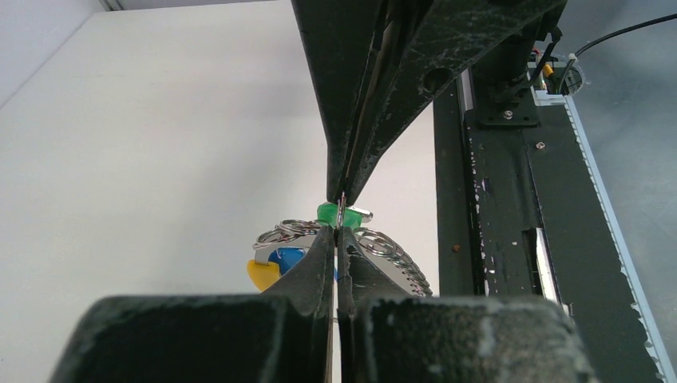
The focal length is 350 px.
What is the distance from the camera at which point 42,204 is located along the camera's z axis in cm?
43.6

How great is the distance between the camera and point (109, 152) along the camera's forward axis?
0.477 meters

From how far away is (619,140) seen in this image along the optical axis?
382mm

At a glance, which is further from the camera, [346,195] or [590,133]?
[590,133]

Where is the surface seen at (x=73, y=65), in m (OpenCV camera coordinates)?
(-0.489, -0.235, 0.620)

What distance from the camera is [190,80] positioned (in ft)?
1.807

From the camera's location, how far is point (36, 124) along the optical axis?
1.748 ft

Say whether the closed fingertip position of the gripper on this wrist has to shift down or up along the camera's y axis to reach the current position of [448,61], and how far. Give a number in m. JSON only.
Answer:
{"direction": "up", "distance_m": 0.051}

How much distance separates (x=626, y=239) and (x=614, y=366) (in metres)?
0.119

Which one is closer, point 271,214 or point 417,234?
point 417,234

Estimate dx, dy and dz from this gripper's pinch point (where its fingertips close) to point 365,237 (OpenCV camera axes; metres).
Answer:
(0.013, 0.003, 0.014)

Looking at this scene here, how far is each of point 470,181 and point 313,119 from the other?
218 millimetres

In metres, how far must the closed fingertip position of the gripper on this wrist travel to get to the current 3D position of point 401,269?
0.043

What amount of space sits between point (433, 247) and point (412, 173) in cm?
9.4

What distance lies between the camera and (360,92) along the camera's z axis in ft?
0.333

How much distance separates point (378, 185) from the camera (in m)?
0.392

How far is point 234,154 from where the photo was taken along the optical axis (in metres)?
0.447

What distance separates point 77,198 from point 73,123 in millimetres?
163

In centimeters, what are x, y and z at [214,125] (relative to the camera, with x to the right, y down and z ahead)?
(-17.8, -9.6, 48.2)

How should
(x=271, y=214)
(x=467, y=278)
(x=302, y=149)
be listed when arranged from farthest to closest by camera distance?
(x=302, y=149)
(x=271, y=214)
(x=467, y=278)

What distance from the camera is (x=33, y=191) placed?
1.477 feet

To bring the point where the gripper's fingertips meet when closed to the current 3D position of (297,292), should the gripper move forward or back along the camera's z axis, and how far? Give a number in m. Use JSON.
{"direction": "back", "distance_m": 0.070}

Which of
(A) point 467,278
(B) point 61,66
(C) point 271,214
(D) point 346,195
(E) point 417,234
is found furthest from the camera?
(B) point 61,66

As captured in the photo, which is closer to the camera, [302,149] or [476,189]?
[476,189]

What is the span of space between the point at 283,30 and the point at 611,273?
0.577 meters

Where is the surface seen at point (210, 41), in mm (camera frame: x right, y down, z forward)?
(-233, -270, 608)

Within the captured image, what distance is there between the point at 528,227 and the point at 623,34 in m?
0.370
